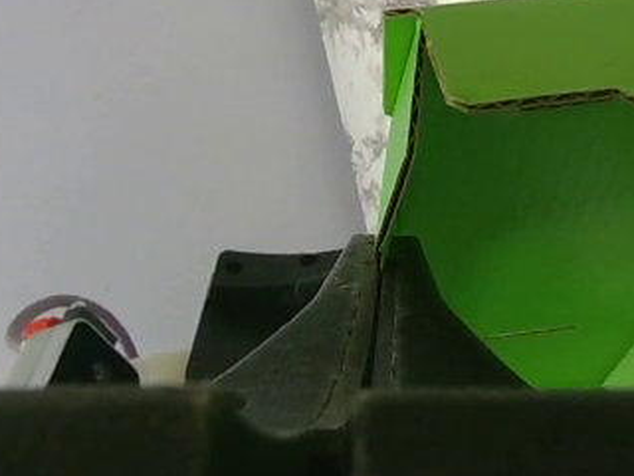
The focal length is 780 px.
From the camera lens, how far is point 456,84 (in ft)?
0.35

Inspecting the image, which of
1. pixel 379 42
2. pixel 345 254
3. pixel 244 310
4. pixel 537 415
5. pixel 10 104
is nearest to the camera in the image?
pixel 537 415

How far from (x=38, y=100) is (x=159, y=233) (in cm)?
16.2

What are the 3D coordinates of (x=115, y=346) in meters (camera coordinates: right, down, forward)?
(-0.081, 0.043, 0.337)

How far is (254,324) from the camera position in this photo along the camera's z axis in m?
0.34

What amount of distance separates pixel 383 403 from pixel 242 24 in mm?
751

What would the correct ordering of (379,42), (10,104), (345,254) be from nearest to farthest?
(345,254) < (379,42) < (10,104)

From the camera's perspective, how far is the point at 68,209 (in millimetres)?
749

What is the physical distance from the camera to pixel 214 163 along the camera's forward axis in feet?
2.50

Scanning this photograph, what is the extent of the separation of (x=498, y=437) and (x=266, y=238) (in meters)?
0.74

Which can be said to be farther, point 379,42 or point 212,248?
point 212,248

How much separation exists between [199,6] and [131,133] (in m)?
0.14

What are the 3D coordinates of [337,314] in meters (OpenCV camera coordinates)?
(0.003, 0.010, 0.107)

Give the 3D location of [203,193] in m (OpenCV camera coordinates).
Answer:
(-0.107, -0.044, 0.764)

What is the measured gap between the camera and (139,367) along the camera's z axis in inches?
13.14

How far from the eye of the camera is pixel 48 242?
75.0cm

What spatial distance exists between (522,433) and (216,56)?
74.8 centimetres

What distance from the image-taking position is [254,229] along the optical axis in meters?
0.77

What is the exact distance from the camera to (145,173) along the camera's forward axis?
0.76 meters

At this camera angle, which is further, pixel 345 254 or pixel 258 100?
pixel 258 100

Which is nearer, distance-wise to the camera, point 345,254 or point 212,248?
point 345,254

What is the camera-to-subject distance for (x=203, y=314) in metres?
0.34

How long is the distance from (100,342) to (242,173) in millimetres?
466
